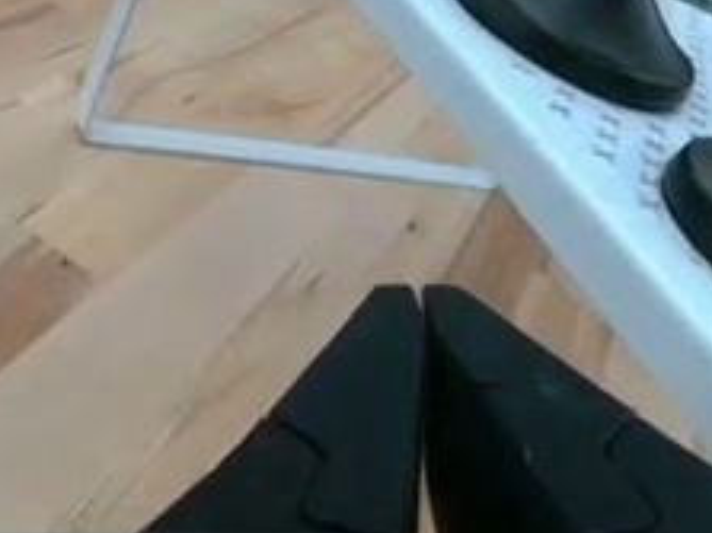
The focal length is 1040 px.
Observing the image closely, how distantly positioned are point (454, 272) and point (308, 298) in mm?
87

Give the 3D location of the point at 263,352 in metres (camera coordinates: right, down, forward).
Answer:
(-0.032, 0.029, 0.364)

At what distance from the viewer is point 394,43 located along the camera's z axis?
23.5 cm

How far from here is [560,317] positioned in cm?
47.2

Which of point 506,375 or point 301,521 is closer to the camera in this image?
point 301,521

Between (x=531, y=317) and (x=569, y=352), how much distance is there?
0.073 ft

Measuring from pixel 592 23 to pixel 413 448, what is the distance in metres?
0.182

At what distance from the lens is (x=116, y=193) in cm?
39.5

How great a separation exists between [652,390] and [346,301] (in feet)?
0.478

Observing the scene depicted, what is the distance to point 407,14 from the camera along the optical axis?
0.767 ft

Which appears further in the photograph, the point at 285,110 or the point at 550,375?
the point at 285,110

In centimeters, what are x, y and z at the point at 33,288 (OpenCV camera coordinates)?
(-10.5, 0.7, 33.6)

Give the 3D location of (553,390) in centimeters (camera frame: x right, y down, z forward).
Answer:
(1.5, 0.9, 8.0)

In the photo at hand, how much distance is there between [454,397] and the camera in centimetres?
8.5

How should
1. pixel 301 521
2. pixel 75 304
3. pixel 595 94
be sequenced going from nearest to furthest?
1. pixel 301 521
2. pixel 595 94
3. pixel 75 304

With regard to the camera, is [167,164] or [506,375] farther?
[167,164]

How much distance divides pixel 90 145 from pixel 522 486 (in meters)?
0.365

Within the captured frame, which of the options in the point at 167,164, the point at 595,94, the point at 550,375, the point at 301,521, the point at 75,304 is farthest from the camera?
the point at 167,164

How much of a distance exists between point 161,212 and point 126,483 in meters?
0.131

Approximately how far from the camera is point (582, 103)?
0.230m

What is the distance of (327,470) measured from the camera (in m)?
0.068

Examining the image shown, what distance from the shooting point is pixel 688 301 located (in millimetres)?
176

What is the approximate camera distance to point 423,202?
497mm
